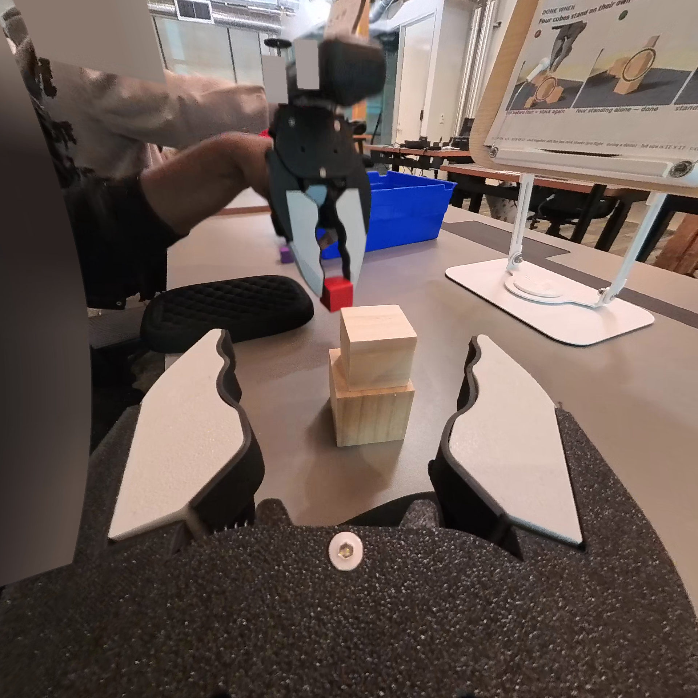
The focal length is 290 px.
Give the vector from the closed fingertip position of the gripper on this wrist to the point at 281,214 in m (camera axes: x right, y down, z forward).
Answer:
(-0.057, -0.104, 0.103)

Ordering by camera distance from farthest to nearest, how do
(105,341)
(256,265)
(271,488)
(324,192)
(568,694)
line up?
1. (256,265)
2. (105,341)
3. (324,192)
4. (271,488)
5. (568,694)

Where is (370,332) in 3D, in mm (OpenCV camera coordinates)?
(12, -9, 166)

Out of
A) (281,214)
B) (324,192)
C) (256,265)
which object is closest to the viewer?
(281,214)

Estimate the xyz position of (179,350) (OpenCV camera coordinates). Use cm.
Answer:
(-16.7, 0.2, 28.9)

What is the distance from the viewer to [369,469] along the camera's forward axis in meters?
0.196

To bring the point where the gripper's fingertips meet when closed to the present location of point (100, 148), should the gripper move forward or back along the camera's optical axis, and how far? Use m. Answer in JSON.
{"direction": "forward", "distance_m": 0.484}

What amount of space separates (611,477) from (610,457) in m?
0.194

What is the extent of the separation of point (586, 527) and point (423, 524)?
3.2 centimetres

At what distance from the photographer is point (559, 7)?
31.1 centimetres

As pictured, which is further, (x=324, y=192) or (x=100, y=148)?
(x=100, y=148)

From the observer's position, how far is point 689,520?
173 mm

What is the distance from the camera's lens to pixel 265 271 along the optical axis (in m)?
0.459

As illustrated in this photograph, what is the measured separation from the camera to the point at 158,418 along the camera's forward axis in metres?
0.079

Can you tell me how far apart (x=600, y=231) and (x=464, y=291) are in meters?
3.744

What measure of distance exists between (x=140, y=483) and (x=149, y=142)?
858 millimetres

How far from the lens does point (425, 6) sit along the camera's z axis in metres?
4.541

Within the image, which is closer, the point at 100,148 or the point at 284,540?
the point at 284,540

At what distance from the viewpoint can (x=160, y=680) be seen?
37 mm

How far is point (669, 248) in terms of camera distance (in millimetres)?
1983

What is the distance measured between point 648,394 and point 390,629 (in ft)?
1.102

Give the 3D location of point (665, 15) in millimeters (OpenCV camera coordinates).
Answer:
(267, -281, 247)

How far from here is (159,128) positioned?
23.46 inches

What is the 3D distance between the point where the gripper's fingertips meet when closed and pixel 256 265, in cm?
38.9

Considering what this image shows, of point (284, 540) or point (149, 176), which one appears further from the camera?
point (149, 176)

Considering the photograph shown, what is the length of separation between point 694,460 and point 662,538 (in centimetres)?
8.2

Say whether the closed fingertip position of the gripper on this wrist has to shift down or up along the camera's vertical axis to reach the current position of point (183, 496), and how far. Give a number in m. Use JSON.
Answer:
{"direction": "down", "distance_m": 0.040}
